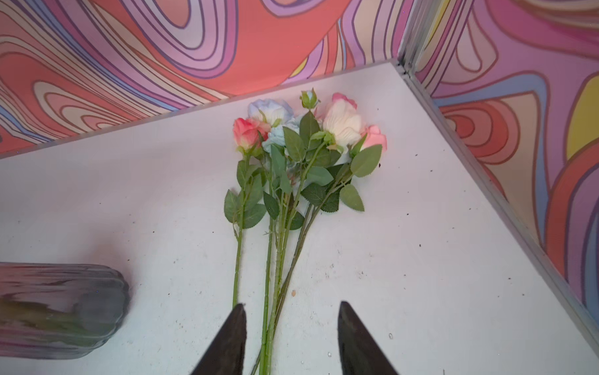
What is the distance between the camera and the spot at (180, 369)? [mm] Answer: 268 mm
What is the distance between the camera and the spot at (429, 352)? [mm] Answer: 270 mm
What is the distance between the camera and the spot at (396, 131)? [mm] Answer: 420 mm
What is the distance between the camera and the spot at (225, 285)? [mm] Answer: 310 mm
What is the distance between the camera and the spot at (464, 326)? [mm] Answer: 281 mm
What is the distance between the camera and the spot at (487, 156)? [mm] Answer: 413 mm
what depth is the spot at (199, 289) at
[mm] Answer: 309 mm
